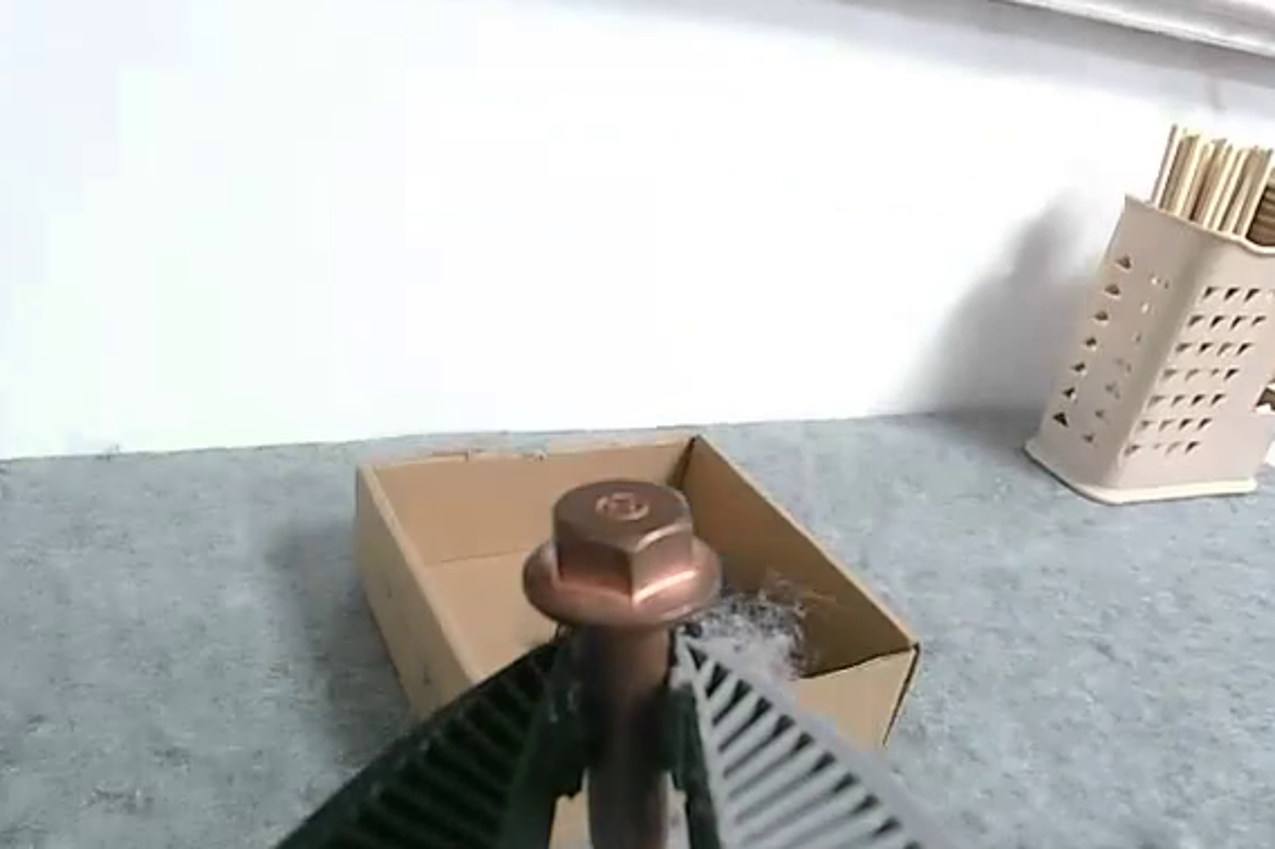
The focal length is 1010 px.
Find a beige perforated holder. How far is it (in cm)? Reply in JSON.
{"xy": [1195, 332], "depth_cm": 54.3}
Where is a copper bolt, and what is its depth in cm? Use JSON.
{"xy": [624, 704], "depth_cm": 11.4}
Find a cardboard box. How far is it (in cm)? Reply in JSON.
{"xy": [467, 554], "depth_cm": 42.1}
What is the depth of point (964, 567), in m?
0.494
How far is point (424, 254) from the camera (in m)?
0.464
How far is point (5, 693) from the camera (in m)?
0.321
